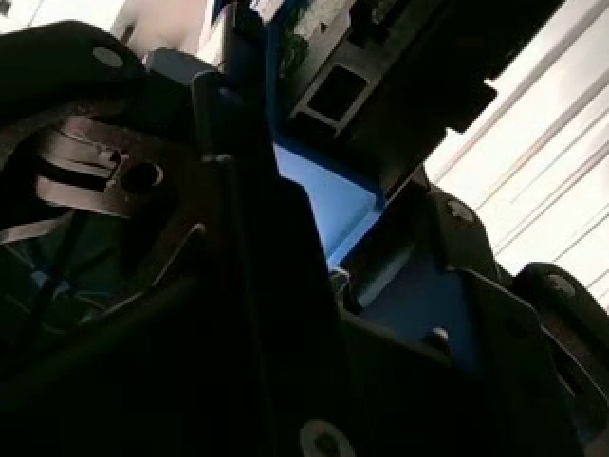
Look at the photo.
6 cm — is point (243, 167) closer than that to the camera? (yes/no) no
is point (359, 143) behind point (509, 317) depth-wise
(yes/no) yes
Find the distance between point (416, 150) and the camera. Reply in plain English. About 12.7 cm.
